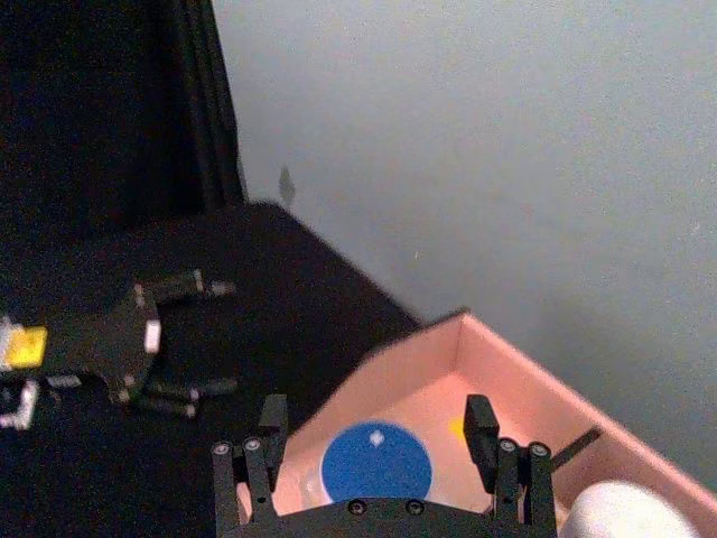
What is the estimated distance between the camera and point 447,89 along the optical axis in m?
0.37

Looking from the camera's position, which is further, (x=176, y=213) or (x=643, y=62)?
(x=176, y=213)

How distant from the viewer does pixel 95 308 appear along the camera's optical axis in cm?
55.6

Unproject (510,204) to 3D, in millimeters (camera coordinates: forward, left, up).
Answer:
(356, -125, 52)

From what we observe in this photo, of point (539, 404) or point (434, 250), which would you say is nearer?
point (539, 404)

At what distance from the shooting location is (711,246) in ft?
0.80

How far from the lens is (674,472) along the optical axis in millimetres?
205

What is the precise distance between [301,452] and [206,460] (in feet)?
0.45

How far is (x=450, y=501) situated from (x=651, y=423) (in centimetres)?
16.8

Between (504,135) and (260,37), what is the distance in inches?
18.50

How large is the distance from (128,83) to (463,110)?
65.9 cm

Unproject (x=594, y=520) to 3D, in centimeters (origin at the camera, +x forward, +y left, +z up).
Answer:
(13.4, -7.3, -7.7)

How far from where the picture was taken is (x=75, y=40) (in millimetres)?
697

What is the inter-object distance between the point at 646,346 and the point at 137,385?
1.099 feet

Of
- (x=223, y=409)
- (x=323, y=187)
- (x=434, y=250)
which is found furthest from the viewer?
(x=323, y=187)

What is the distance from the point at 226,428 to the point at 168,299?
14.4 centimetres

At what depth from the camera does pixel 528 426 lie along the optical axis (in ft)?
0.91

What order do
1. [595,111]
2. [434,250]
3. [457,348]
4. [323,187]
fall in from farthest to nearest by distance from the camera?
[323,187] → [434,250] → [457,348] → [595,111]

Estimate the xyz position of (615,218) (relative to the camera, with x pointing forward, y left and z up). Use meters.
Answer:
(0.285, -0.169, 0.033)

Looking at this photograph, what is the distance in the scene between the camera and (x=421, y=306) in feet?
1.70

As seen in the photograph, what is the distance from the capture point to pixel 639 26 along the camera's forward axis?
9.37 inches

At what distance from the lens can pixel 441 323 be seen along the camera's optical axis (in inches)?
11.68

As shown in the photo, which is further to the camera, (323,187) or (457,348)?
(323,187)
